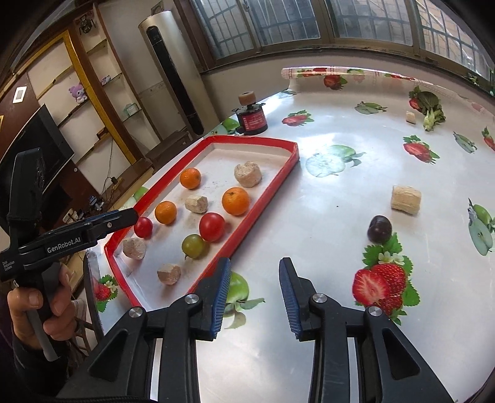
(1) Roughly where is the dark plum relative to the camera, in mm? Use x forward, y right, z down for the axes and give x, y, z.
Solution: (152, 122, 15)
